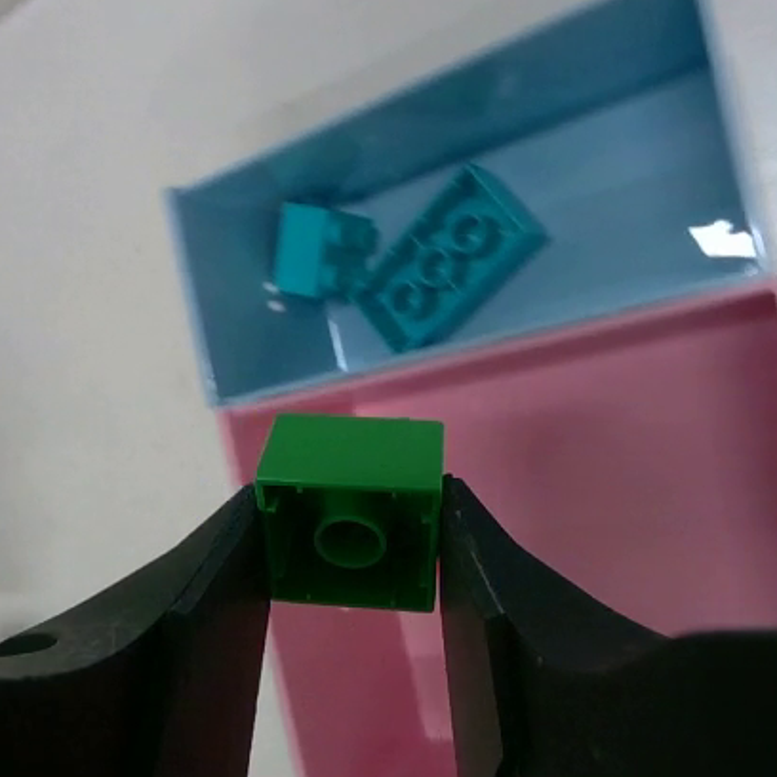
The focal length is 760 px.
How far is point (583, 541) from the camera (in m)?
0.261
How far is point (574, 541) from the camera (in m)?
0.262
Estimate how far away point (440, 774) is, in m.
0.275
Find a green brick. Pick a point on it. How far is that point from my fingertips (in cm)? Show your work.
Where the fingertips would meet: pixel (356, 497), depth ~ 14.9 cm
Green brick: pixel (347, 484), depth ~ 13.2 cm
Forward = object depth - fingertip depth = 13.2 - 14.9 = -1.7 cm
Right of the fingertips ~ -0.1 cm
Down from the fingertips ~ -0.4 cm
Straight-line distance = sqrt(forward**2 + right**2 + down**2) = sqrt((-1.7)**2 + (-0.1)**2 + (-0.4)**2) = 1.7 cm
